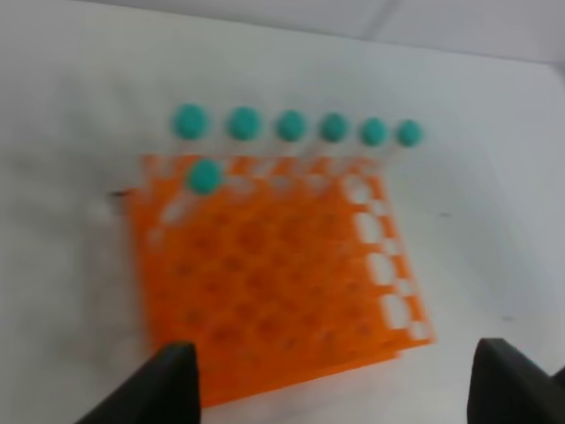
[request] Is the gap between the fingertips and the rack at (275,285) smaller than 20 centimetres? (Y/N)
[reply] N
